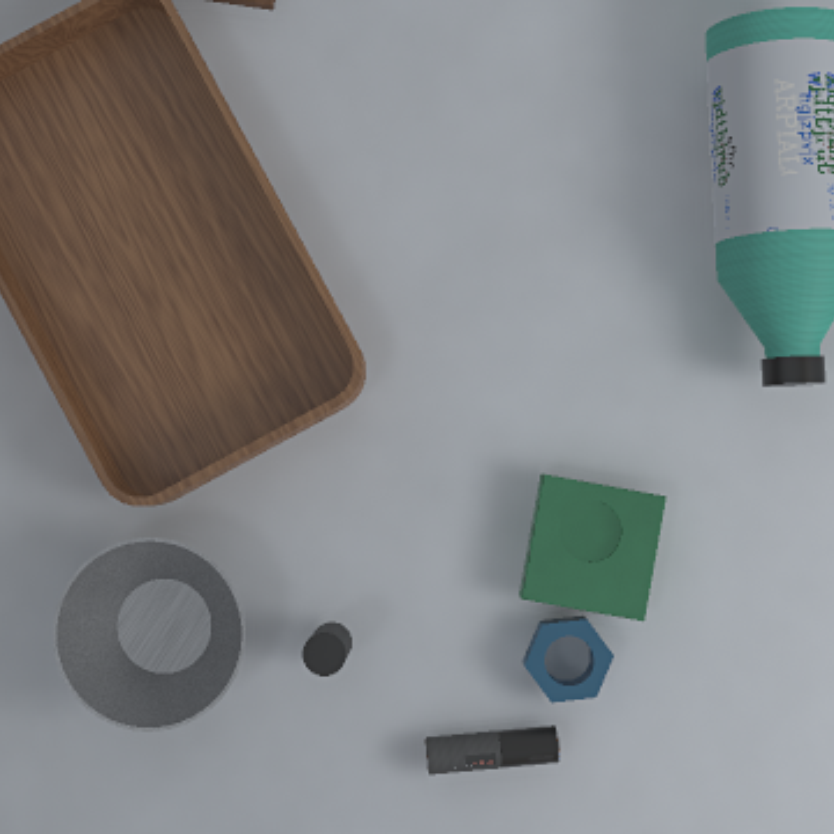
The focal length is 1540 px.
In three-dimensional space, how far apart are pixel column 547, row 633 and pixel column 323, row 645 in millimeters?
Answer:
approximately 112 mm
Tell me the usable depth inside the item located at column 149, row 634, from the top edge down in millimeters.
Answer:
approximately 40 mm
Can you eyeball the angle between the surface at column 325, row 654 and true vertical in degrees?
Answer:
approximately 90°
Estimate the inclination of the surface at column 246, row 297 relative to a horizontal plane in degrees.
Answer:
approximately 0°
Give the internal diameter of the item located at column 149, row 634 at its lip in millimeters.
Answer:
approximately 89 mm
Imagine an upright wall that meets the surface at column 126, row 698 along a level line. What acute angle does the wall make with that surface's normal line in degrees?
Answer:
approximately 63°
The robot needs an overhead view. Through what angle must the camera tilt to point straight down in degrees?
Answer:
approximately 2°
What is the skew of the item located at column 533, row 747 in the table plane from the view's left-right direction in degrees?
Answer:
approximately 5°
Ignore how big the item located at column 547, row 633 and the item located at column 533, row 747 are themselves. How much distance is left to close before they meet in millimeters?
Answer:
approximately 13 mm
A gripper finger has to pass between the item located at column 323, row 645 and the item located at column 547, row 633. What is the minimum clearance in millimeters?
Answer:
approximately 86 mm
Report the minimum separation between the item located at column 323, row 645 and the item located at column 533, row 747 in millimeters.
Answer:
approximately 56 mm
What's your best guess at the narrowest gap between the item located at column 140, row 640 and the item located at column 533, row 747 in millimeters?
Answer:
approximately 101 mm
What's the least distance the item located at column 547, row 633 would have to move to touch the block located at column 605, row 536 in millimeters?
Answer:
approximately 4 mm
